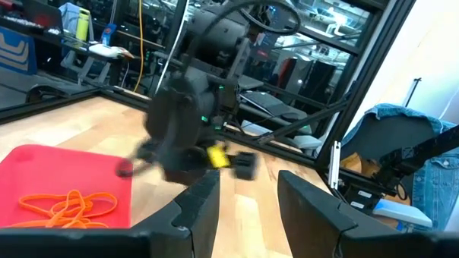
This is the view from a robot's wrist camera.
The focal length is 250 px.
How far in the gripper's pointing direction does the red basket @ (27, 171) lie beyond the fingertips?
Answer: Roughly 6.3 in.
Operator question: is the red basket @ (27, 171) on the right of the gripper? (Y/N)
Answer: N.
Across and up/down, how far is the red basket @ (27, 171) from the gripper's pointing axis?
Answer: 9.7 in to the left, then 3.1 in down.
